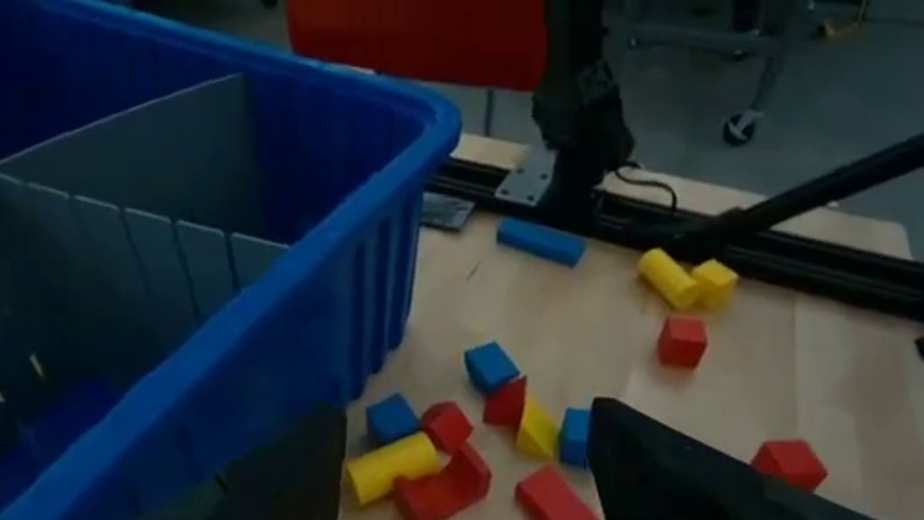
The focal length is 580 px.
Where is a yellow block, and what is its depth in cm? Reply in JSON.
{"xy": [403, 457], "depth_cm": 39.8}
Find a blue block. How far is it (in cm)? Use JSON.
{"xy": [543, 242], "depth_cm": 61.1}
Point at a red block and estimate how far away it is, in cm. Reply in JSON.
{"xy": [550, 502], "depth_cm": 38.9}
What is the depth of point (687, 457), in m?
0.081
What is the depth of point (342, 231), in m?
0.298
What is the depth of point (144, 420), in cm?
20.9
